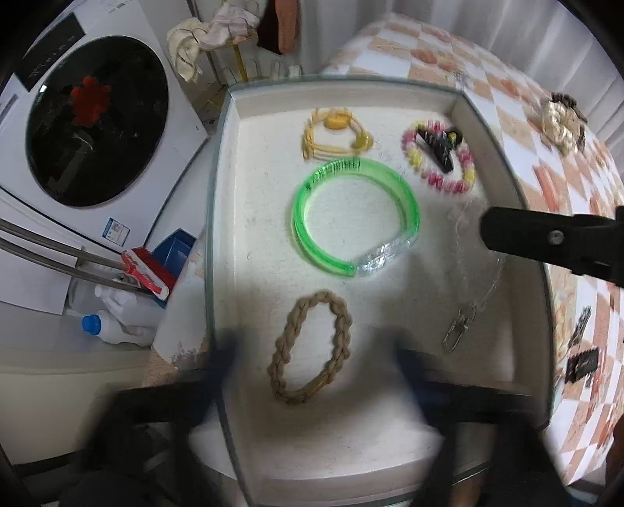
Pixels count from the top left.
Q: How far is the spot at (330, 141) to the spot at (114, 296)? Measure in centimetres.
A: The real-world distance between the spot at (330, 141) and the spot at (114, 296) is approximately 70.5 cm.
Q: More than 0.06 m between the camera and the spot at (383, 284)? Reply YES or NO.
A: YES
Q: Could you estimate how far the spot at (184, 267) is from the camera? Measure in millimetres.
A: From the viewpoint of this photo, the spot at (184, 267) is 163 mm away.
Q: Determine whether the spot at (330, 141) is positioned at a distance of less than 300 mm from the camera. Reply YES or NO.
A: YES
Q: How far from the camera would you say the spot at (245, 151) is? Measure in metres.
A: The distance from the camera to the spot at (245, 151) is 0.168 m.
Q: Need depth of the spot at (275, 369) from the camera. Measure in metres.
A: From the lens, the spot at (275, 369) is about 0.129 m away.
